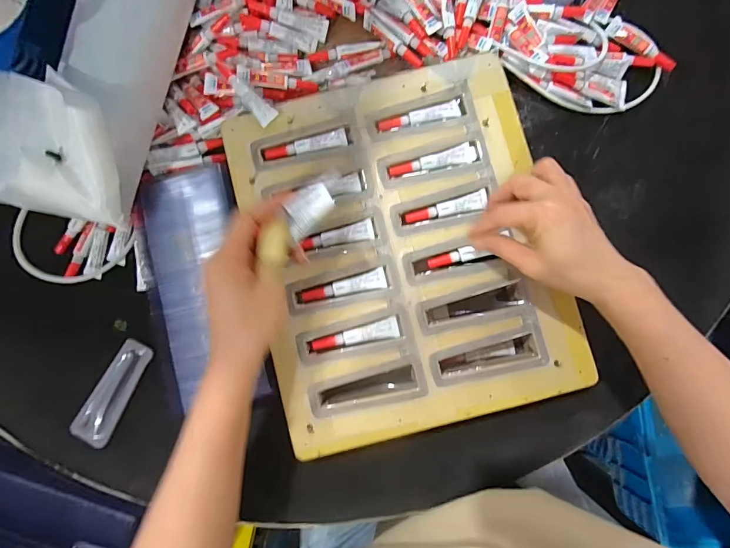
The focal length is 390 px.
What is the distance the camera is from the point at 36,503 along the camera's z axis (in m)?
0.498

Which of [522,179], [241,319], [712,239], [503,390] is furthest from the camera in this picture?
[712,239]

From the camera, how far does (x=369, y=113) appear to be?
39.9cm

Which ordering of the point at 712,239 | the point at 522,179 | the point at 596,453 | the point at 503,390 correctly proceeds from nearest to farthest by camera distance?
the point at 522,179 → the point at 503,390 → the point at 712,239 → the point at 596,453

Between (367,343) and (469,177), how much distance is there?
0.193 m

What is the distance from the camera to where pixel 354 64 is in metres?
0.428

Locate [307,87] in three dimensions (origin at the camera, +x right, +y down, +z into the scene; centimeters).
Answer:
(-6.3, -20.2, 42.3)

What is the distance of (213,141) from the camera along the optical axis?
0.422m

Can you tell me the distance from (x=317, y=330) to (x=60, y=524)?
44.8 cm

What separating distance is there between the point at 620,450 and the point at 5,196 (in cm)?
88.4

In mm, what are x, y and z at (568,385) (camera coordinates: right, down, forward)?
(190, 104, 367)

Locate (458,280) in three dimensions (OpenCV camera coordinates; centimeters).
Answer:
(9.1, 0.7, 38.2)

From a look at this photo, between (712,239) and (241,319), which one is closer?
(241,319)

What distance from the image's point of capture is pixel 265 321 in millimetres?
290

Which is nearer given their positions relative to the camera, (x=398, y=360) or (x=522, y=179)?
(x=522, y=179)

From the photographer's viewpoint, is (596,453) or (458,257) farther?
(596,453)

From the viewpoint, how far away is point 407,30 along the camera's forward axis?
1.383 ft

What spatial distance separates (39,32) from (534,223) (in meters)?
0.477

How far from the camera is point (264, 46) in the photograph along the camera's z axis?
1.413 feet

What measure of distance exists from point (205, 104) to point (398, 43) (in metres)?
0.217

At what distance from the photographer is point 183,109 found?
40.9 cm

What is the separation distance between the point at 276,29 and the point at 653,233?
0.460m

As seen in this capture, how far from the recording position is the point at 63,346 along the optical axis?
1.521 feet
